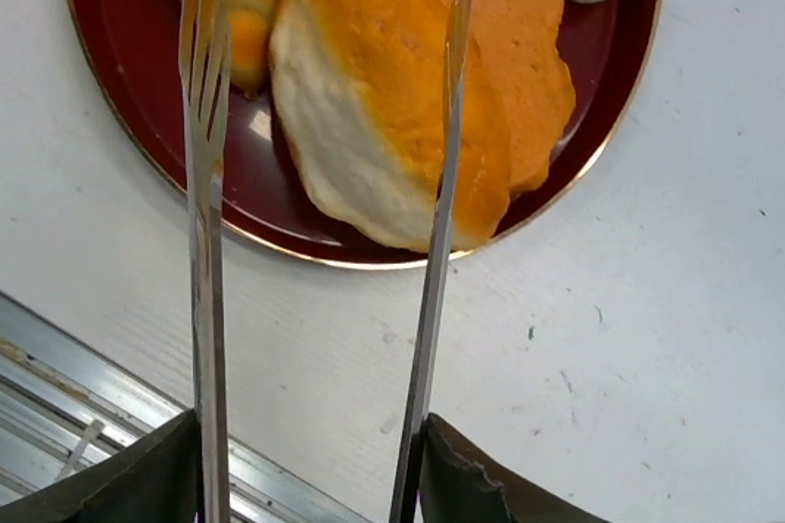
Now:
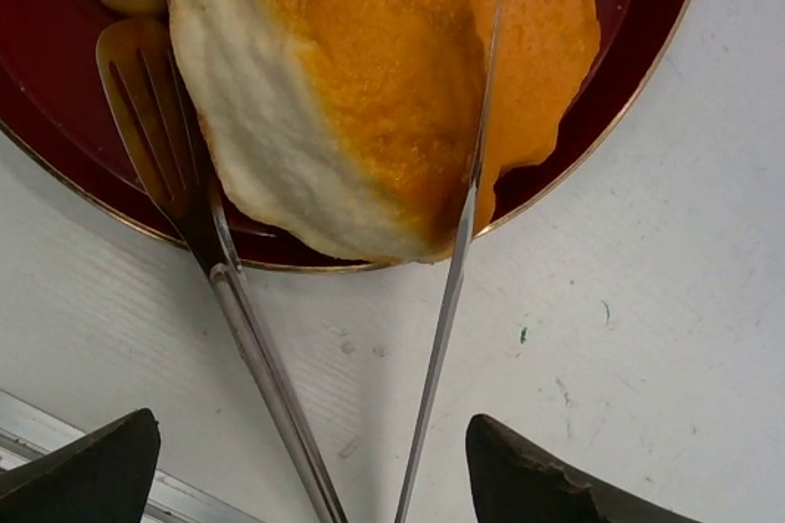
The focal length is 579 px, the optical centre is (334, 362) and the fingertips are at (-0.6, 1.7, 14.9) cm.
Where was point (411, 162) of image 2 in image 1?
[437, 160]
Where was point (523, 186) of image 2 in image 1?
[524, 207]
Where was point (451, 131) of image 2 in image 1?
[466, 136]
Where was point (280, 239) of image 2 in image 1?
[343, 246]
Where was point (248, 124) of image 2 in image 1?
[324, 143]
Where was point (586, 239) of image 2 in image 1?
[578, 255]
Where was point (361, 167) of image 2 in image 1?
[402, 163]
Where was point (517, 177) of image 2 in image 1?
[520, 201]
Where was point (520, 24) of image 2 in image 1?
[518, 86]
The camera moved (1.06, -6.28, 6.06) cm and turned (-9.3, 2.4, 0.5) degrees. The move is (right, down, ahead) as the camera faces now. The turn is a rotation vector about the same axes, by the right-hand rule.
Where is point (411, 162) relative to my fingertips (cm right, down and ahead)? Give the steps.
In image 1: (437, 160)
Lens distortion: small
Without the rotation = (437, 160) rotated by (9.3, -2.4, -0.5) degrees = (416, 48)
Shift in y = 48 - 162 = -114 px
Pixels from centre = 48 - 362 = -314 px
Depth = (focal length * move down - pixels from centre * move ahead) / shift = (579 * (-6.28) - (-314) * 6.06) / (-114) = (-3636.12 - (-1902.84)) / (-114) = -1733.28 / (-114) = 15.2 cm
Right of the camera = (x - centre x) * depth / focal length = (411 - 334) * 15.2 / 579 = 2.0 cm
Down from the camera = (y - centre y) * depth / focal length = (162 - 362) * 15.2 / 579 = -5.3 cm
Offset = (right, down, depth) - fingertips = (2.0, -5.3, 15.2) - (-0.6, 1.7, 14.9) = (2.6, -7.0, 0.3) cm
Between the fingers? no
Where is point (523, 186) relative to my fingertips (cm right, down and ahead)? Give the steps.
In image 1: (524, 207)
Lens distortion: small
Without the rotation = (524, 207) rotated by (9.3, -2.4, -0.5) degrees = (506, 102)
Shift in y = 102 - 186 = -84 px
Pixels from centre = 102 - 362 = -260 px
Depth = (focal length * move down - pixels from centre * move ahead) / shift = (579 * (-6.28) - (-260) * 6.06) / (-84) = (-3636.12 - (-1575.6)) / (-84) = -2060.52 / (-84) = 24.5 cm
Right of the camera = (x - centre x) * depth / focal length = (523 - 334) * 24.5 / 579 = 8.0 cm
Down from the camera = (y - centre y) * depth / focal length = (186 - 362) * 24.5 / 579 = -7.4 cm
Offset = (right, down, depth) - fingertips = (8.0, -7.4, 24.5) - (-0.6, 1.7, 14.9) = (8.6, -9.1, 9.6) cm
Between the fingers? no
